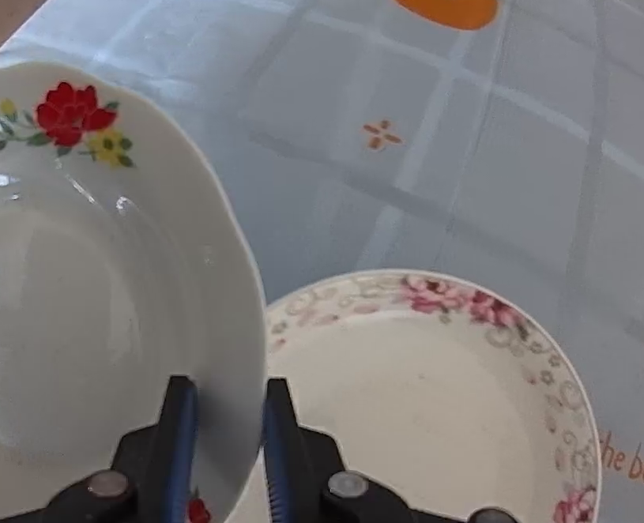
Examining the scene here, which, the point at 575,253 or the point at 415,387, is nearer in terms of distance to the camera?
the point at 415,387

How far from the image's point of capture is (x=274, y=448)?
9.4 cm

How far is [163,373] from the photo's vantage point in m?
0.128

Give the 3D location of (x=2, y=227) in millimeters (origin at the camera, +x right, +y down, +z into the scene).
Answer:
(-106, -12, 137)

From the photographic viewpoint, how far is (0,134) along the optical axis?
0.410 feet

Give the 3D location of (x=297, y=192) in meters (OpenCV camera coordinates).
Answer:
(-0.012, -0.035, 0.241)

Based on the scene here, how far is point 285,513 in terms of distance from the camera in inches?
2.94

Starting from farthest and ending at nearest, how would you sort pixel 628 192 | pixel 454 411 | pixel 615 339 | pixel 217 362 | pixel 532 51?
pixel 532 51, pixel 628 192, pixel 615 339, pixel 454 411, pixel 217 362

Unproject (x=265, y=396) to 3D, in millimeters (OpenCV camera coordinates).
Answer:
(-13, 32, 110)

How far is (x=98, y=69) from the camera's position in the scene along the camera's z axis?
0.889ft

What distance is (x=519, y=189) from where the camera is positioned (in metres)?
0.252

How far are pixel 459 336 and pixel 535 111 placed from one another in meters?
0.165

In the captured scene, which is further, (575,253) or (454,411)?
(575,253)

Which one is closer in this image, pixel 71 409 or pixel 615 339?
pixel 71 409

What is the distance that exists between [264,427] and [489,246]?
16.9 centimetres

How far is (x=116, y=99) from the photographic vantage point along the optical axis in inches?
4.53

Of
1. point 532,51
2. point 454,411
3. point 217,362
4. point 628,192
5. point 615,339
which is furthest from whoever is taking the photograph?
point 532,51

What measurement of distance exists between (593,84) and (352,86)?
18.1 centimetres

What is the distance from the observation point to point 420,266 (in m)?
0.230

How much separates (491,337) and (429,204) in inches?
3.16

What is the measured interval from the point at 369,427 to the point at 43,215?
146mm

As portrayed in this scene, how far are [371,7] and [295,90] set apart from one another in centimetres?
9.9

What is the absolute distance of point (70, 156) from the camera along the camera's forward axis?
0.126m
